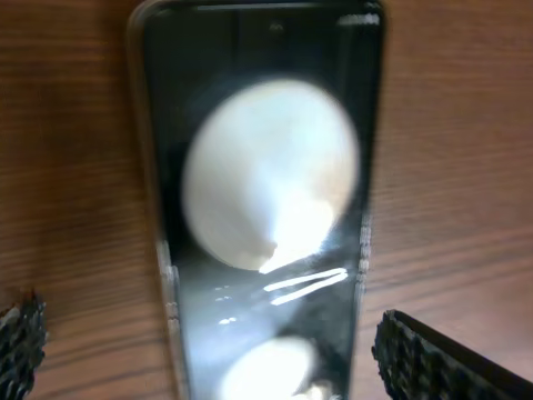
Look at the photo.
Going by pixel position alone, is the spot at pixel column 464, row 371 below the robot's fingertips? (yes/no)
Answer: Yes.
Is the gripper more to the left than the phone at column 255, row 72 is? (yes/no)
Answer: Yes.
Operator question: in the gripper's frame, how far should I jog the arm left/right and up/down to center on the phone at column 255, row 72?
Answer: Right: 1.1 cm / up: 6.1 cm.
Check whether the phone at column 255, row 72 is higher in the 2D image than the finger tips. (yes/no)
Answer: Yes.
